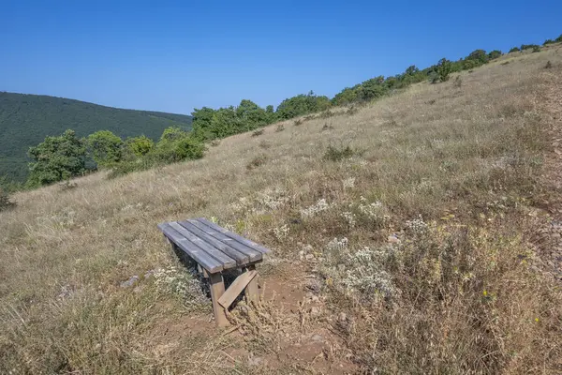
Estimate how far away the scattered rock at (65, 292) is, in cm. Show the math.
Opposite edges: (58, 292), (73, 292)
True span ≈ 18.0 cm
Span in pixels = 73 - 58 = 15 px
Focal length ≈ 290 px
Distance from the camera = focal length · true span / span in pixels = 290 · 18.0 / 15 = 348.0 cm
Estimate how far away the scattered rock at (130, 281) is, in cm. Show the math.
Opposite edges: (121, 287), (138, 277)
True span ≈ 26.1 cm
Span in pixels = √((138 - 121)² + (287 - 277)²) = 20 px
Distance from the camera = focal length · true span / span in pixels = 290 · 26.1 / 20 = 378.4 cm
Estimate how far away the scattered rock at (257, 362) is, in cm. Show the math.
Opposite edges: (248, 361), (264, 361)
True span ≈ 12.4 cm
Span in pixels = 264 - 248 = 16 px
Distance from the camera = focal length · true span / span in pixels = 290 · 12.4 / 16 = 224.8 cm
